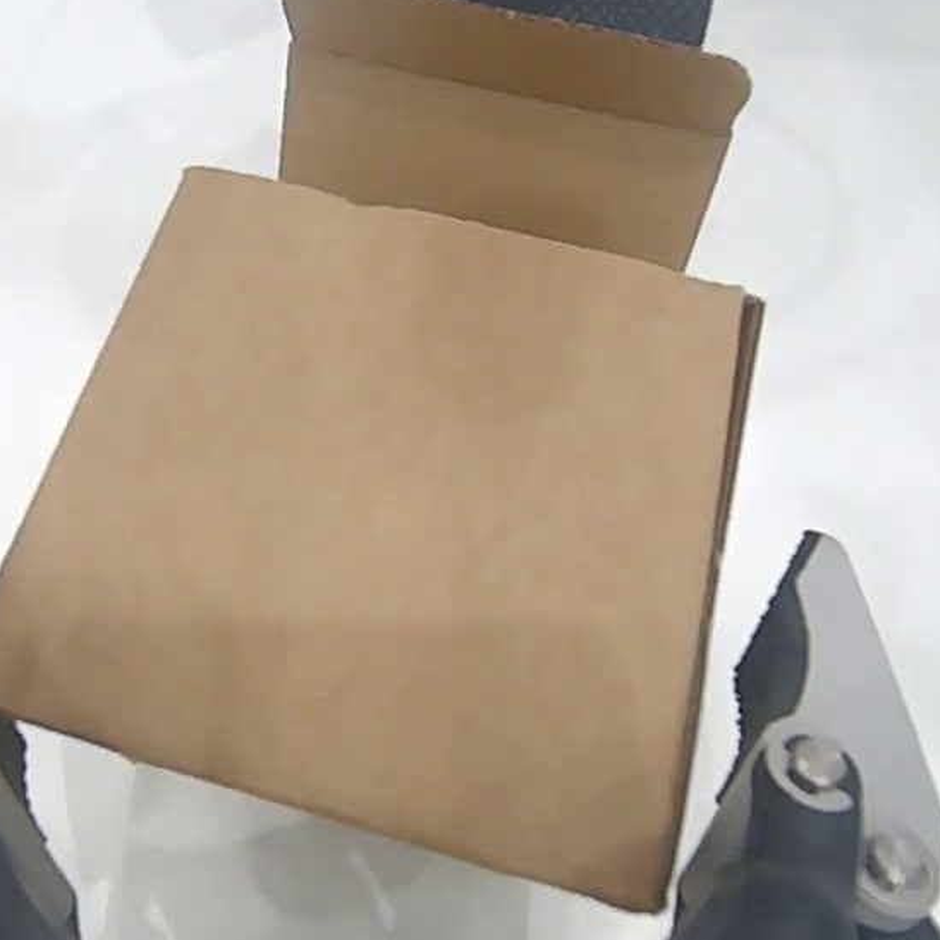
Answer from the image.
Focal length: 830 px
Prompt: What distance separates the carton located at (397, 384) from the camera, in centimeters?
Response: 10.8 centimeters

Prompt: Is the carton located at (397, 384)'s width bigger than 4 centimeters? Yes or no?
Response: Yes

